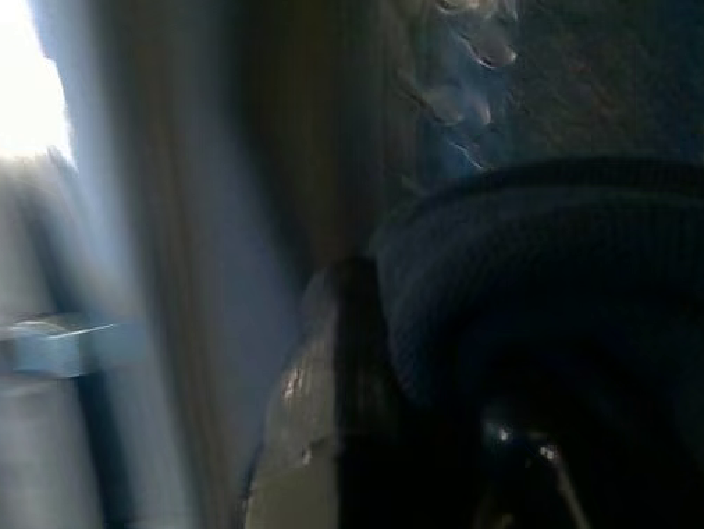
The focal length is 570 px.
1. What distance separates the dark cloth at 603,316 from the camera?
6.5 centimeters
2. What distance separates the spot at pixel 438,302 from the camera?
6.4 centimeters
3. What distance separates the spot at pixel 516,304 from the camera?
6.4 centimeters
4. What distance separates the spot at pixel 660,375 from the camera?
6.6 centimeters
